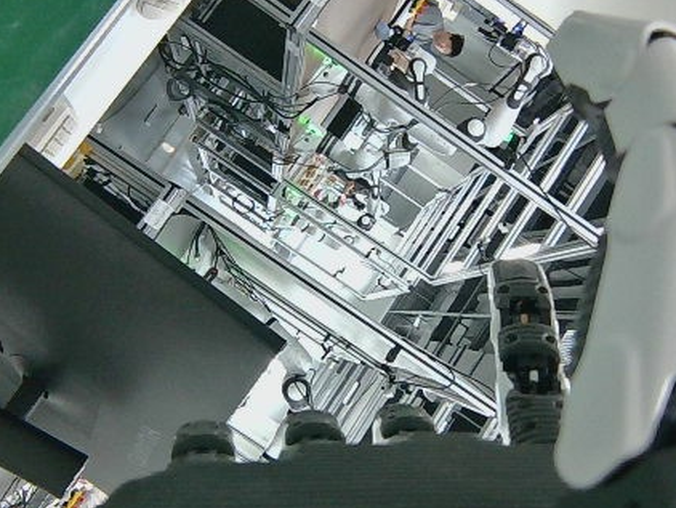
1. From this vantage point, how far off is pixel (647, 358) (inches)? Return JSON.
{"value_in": 2.8}
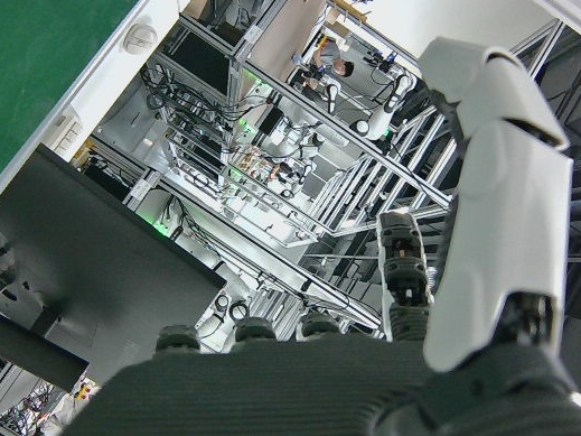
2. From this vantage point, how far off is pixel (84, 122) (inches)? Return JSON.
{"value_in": 42.8}
